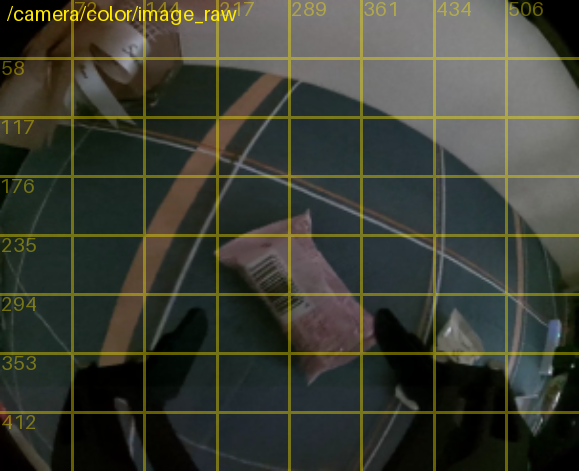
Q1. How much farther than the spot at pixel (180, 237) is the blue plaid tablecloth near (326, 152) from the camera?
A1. approx. 0.035 m

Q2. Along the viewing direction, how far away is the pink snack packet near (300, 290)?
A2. approx. 0.117 m

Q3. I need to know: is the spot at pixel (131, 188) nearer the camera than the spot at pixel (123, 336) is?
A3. no

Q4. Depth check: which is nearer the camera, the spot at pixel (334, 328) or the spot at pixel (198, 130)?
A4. the spot at pixel (334, 328)

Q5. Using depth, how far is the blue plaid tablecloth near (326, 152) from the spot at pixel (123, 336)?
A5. approx. 0.229 m

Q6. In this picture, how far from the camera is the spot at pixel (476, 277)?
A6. approx. 0.172 m

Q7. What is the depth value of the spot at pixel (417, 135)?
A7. approx. 0.215 m

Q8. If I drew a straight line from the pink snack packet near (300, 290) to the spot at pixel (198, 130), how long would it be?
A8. approx. 0.174 m

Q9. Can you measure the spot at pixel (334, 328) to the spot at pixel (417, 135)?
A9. approx. 0.248 m

